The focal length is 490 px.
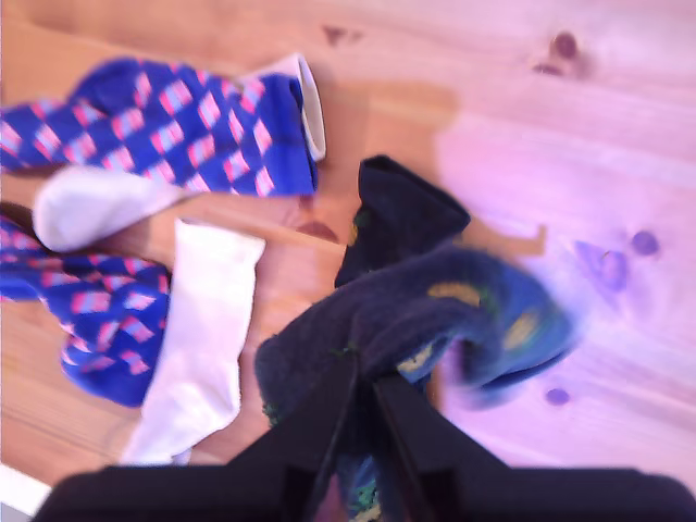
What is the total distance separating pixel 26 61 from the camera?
0.390 metres

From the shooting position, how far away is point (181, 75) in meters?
0.327

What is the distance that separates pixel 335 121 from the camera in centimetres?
33.7

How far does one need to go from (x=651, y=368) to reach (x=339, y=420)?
28.3 centimetres

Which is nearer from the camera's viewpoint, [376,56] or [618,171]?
[618,171]

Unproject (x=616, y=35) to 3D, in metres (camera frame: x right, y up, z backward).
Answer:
(0.156, 0.137, -0.295)

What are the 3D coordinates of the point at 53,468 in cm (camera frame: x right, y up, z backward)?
(-25.4, -17.2, -41.5)

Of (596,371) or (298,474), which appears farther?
(596,371)

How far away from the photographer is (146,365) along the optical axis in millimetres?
370

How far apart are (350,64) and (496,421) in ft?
0.846

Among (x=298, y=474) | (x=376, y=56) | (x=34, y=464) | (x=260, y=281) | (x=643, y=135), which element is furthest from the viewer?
(x=34, y=464)

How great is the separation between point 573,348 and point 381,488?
0.811 ft

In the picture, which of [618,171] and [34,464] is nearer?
[618,171]

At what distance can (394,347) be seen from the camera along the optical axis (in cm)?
11.4

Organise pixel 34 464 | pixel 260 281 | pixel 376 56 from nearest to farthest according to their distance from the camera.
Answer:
pixel 376 56 < pixel 260 281 < pixel 34 464

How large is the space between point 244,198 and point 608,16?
26.0 cm

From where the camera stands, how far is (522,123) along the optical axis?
12.23 inches

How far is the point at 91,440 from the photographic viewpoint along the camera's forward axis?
40.3 centimetres

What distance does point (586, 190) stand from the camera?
0.305 metres

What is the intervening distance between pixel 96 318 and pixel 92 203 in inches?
3.25

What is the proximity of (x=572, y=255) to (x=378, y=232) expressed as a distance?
0.122 m

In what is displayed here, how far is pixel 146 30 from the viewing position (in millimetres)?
365

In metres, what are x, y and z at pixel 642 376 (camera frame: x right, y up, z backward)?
(0.177, -0.070, -0.306)
